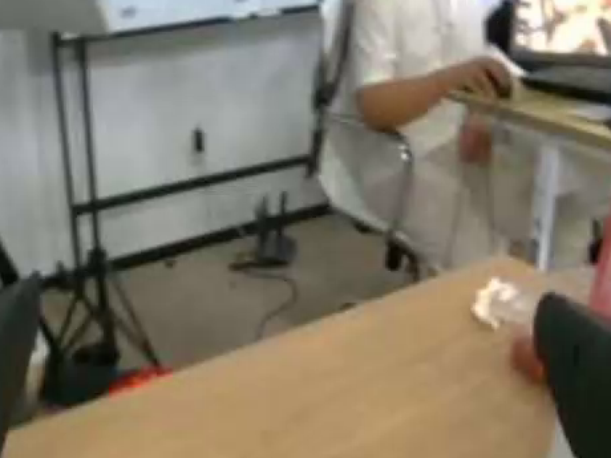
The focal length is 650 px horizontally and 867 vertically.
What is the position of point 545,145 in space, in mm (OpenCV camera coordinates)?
(529, -135, 1525)

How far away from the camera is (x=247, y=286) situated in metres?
2.887

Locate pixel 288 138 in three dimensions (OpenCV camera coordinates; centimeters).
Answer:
(-9.5, -34.6, 342.1)

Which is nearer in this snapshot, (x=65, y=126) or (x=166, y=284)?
(x=65, y=126)

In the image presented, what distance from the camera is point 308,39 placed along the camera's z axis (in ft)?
11.039

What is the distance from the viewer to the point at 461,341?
70.2 centimetres

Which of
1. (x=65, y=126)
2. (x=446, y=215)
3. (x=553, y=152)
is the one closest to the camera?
(x=553, y=152)

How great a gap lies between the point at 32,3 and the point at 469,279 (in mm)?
1197

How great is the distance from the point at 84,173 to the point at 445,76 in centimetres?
168.1

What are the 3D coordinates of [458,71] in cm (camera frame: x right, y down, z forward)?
(38.9, -30.1, 175.4)

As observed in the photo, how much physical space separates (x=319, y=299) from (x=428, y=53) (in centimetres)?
101.7

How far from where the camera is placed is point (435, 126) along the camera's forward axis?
1.969 meters

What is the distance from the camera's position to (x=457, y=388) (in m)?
0.628

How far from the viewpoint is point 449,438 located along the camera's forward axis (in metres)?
0.563

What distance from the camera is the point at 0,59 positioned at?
251.4 cm

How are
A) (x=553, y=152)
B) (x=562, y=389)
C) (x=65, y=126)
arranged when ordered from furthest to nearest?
(x=65, y=126) > (x=553, y=152) > (x=562, y=389)

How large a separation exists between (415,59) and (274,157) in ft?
4.723

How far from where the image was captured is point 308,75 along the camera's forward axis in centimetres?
341.3

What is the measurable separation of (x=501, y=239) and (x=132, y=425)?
1.491m

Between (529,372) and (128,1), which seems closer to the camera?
(529,372)

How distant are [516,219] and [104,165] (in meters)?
1.786

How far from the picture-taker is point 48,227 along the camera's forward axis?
2.741 m

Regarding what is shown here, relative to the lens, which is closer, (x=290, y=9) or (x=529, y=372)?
(x=529, y=372)
